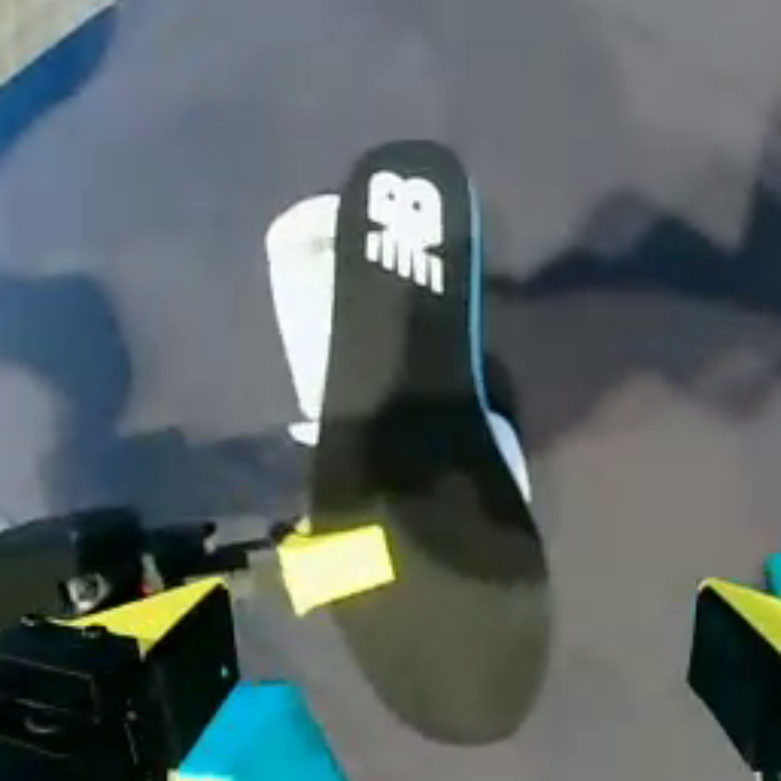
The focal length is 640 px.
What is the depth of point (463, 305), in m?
0.246
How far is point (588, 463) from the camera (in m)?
0.451
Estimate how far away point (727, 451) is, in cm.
43.6
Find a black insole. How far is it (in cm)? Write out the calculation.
Pixel: (454, 639)
Endpoints: (312, 467), (491, 432)
Apparent span = √((491 − 312)² + (467 − 432)²) = 182 px
Real span ≈ 7.0 cm
Distance from the camera = focal length × real span / apparent span = 640 × 7.0 / 182 = 24.6 cm
